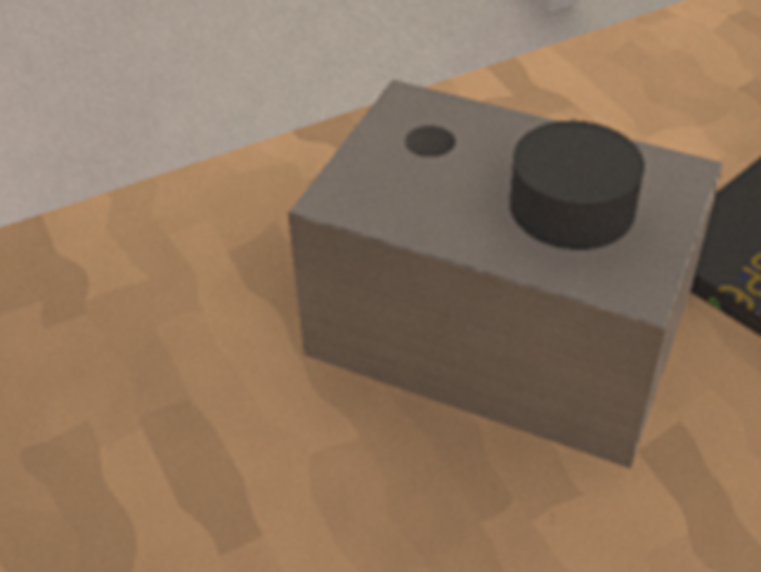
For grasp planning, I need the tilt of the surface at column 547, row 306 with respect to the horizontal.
89 degrees
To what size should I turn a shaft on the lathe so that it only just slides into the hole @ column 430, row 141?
0.016 metres
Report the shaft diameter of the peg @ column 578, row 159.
0.036 metres
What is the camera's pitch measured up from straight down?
44 degrees
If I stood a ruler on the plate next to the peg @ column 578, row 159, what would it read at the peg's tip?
0.017 metres
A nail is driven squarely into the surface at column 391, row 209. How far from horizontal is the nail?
90 degrees
